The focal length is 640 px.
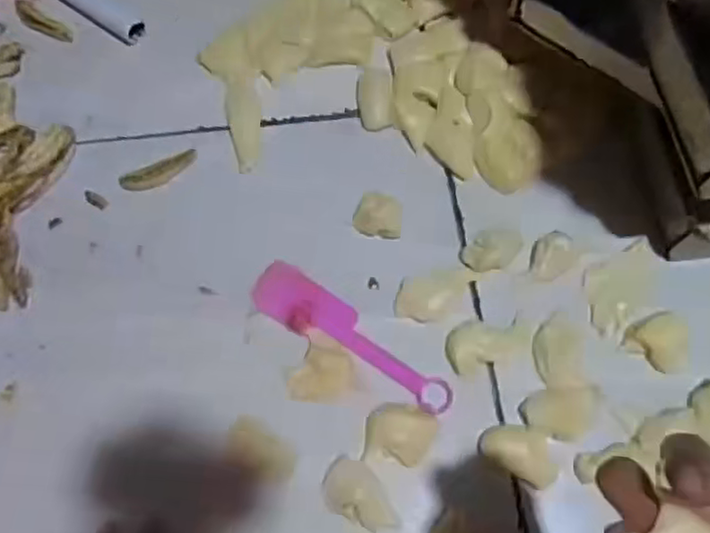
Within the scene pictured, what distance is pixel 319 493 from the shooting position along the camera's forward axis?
0.476 metres

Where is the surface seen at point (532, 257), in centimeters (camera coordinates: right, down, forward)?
(15.2, -0.8, 55.0)

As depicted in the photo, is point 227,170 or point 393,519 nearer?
point 393,519

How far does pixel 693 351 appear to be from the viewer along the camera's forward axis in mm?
525

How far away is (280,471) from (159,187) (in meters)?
0.272

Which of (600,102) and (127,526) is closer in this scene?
(127,526)

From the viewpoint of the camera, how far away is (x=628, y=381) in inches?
20.12

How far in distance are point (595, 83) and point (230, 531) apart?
19.47 inches

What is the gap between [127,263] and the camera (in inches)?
21.65

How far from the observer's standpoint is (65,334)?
1.728 ft

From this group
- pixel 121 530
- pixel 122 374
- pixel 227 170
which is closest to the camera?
pixel 121 530

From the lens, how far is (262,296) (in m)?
0.536

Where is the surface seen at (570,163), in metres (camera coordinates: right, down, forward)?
(0.207, -0.099, 0.618)

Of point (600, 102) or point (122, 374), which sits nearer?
point (122, 374)

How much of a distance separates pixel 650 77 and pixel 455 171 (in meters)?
0.172

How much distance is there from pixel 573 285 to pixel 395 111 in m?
0.228

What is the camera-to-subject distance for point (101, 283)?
1.778ft

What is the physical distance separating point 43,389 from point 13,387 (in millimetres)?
23

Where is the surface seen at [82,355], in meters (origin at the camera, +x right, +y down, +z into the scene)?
(-0.223, 0.073, 0.521)

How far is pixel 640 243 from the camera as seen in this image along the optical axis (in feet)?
1.815

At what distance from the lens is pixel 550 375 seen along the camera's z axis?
51.3 cm

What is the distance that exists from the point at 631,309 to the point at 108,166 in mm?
470

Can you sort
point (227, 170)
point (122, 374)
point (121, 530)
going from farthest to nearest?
1. point (227, 170)
2. point (122, 374)
3. point (121, 530)
